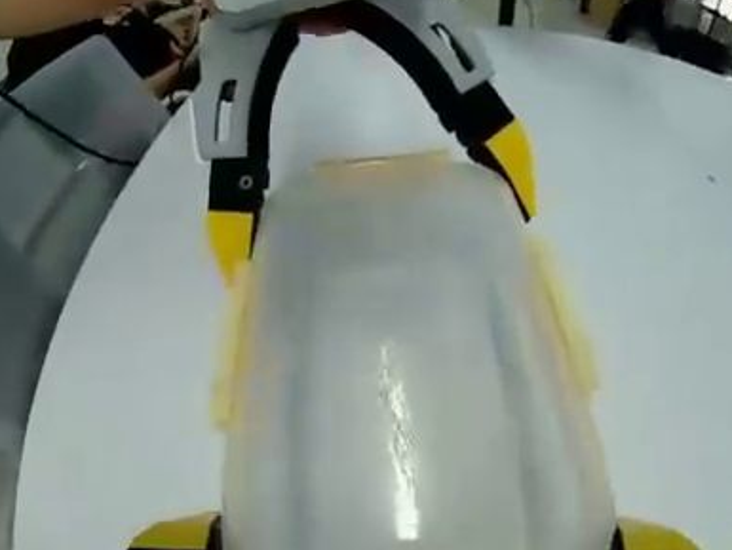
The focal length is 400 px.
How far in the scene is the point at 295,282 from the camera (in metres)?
0.135

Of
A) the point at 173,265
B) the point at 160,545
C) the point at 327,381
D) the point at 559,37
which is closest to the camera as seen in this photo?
the point at 160,545

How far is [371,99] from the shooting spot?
1.295 feet

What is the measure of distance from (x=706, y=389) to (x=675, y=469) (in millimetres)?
57

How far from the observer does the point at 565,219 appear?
0.252m

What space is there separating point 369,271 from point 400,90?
340 millimetres

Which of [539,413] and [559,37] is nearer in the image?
[539,413]

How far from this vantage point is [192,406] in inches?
7.50

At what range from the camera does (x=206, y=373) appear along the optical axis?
20.2cm

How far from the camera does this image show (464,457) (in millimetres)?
88

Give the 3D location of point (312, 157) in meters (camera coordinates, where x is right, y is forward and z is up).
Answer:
(-0.045, 0.327, 0.100)

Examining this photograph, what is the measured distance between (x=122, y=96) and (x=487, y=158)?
465 millimetres

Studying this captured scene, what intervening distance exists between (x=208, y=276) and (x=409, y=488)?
0.207 metres

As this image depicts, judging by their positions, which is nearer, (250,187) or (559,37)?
(250,187)

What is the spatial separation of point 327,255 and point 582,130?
32.7cm

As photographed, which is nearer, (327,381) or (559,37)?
(327,381)

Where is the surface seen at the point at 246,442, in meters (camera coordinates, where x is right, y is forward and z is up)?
(-0.033, 0.099, -0.044)

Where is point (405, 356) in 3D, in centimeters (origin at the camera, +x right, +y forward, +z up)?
(1.1, 11.1, -2.3)

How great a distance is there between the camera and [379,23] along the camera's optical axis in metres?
0.154

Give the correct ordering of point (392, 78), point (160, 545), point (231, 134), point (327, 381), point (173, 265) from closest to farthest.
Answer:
point (160, 545), point (327, 381), point (231, 134), point (173, 265), point (392, 78)

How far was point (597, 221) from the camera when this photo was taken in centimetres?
25.0

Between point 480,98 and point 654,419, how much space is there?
177 millimetres

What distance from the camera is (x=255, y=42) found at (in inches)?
5.66
